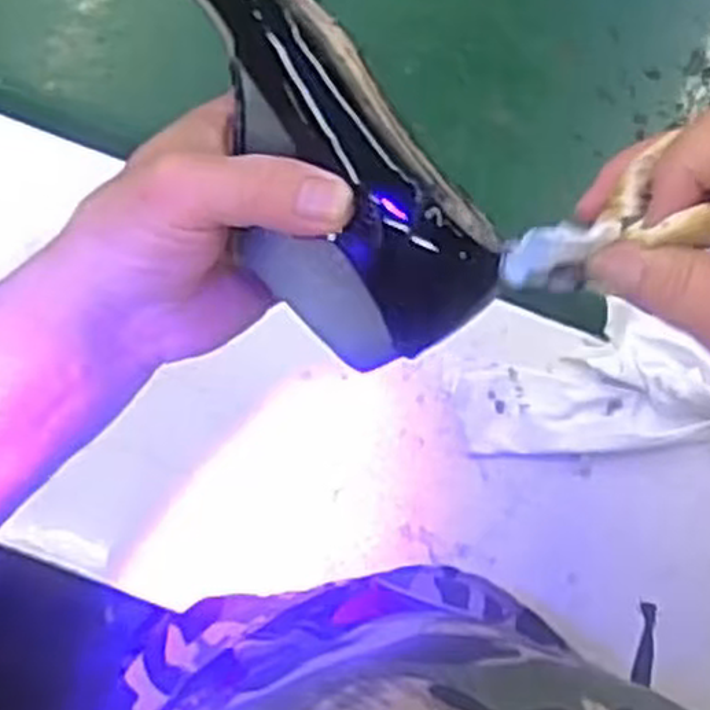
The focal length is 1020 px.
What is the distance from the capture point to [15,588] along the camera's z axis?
1.337 meters

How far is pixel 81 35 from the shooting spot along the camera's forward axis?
0.752 m

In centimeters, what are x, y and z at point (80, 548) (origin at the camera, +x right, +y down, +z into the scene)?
(-16.3, 11.5, 66.1)

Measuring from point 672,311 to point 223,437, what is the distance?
39.0cm

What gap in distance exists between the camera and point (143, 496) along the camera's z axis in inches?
26.15

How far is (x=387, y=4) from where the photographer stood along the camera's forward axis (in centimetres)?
66.8

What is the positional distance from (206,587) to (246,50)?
1.249 feet

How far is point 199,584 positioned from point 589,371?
0.272 metres

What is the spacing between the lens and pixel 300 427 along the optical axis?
2.155ft

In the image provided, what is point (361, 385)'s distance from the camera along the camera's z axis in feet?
2.125

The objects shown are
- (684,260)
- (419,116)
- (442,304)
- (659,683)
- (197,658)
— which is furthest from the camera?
(419,116)

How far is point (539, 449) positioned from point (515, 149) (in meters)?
0.216

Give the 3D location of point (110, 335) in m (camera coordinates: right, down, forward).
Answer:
(-0.085, -0.008, 0.378)

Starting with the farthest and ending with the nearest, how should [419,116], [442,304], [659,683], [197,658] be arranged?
1. [419,116]
2. [659,683]
3. [197,658]
4. [442,304]

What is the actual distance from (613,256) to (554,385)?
28.9 centimetres

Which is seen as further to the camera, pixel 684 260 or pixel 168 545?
pixel 168 545

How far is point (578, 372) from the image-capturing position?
62.4 centimetres

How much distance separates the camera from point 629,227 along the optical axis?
344mm

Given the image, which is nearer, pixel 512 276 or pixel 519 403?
pixel 512 276

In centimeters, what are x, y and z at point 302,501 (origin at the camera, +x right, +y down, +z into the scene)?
(-3.0, 9.0, 65.4)

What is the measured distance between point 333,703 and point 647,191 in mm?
194

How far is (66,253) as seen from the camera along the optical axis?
0.375 meters

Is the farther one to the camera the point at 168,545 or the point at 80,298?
the point at 168,545
